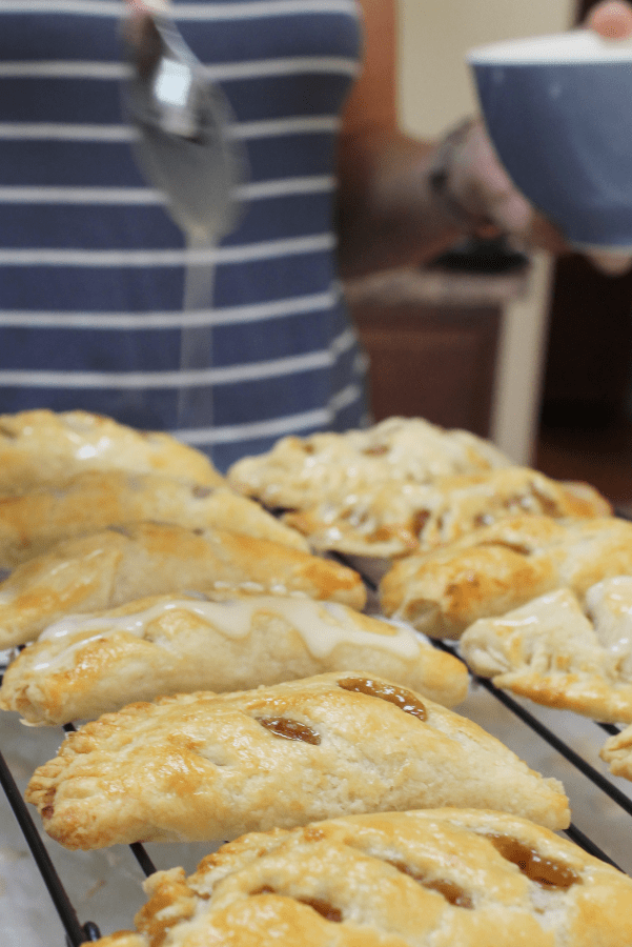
estimated depth of the metal spoon near (182, 131): 46 cm
farther of the surface at (200, 41) and the golden brown hand pie near (274, 765): the surface at (200, 41)
the surface at (399, 749) depth (from camera): 39 cm
camera distance difference the surface at (231, 558) vs the surface at (351, 686): 8 cm
